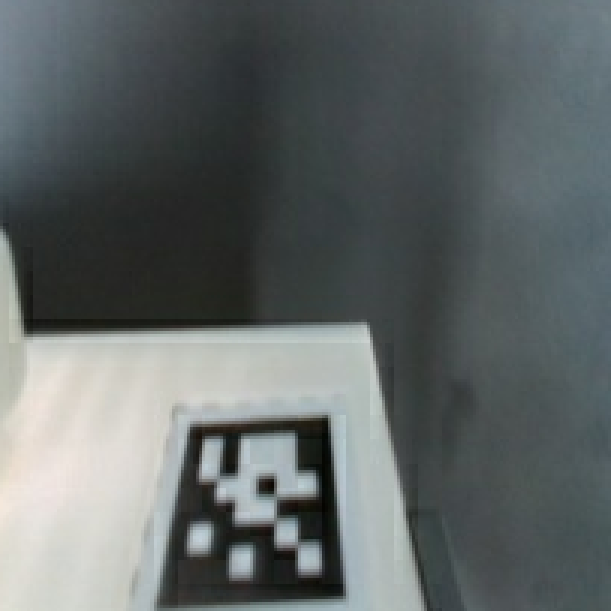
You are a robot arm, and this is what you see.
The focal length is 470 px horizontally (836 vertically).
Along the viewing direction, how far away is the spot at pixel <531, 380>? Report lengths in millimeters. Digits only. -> 121
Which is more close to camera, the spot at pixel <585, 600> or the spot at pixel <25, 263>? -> spot at pixel <25, 263>
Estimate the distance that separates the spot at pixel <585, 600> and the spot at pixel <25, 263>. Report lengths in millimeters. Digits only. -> 156
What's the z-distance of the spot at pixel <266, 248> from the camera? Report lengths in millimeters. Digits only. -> 108
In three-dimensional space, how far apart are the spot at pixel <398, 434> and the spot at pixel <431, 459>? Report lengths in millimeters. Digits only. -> 10
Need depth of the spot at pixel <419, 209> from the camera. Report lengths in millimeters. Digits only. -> 109
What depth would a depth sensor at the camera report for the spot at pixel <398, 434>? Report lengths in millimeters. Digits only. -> 122
